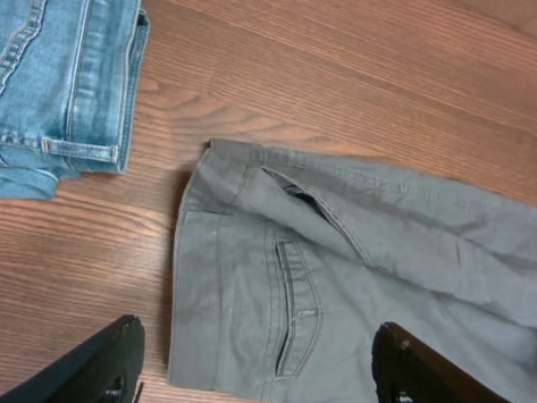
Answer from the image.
Toward the slit back pocket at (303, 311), does the grey cloth at (332, 245) need to move up or down in the image?
down

Determine whether the gripper fingers lie to the left or right of the slit back pocket in image coordinates.
left

Can you tell if your hand is to the left of the grey cloth at (332, 245)?
yep

